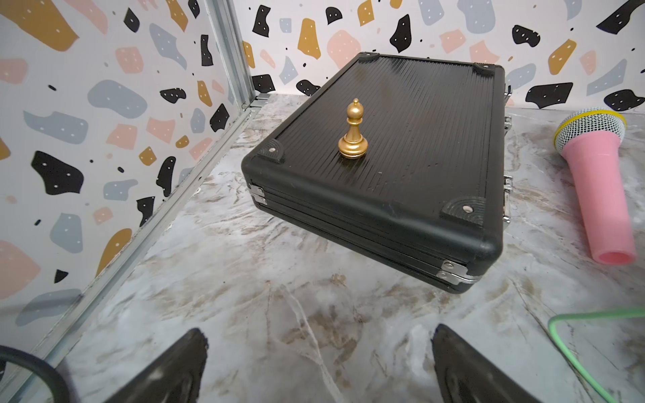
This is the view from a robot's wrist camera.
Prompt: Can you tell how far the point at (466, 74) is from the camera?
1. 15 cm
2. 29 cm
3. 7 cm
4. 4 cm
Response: 2

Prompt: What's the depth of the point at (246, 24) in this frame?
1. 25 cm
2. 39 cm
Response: 2

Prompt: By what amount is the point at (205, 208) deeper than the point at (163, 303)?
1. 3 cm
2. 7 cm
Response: 2

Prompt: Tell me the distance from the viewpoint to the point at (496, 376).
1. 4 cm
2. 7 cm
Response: 2

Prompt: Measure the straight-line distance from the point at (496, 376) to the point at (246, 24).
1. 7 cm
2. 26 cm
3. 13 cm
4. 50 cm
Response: 4

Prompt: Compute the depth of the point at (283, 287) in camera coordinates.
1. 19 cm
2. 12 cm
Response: 1

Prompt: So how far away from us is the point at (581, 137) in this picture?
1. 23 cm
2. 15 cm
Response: 1

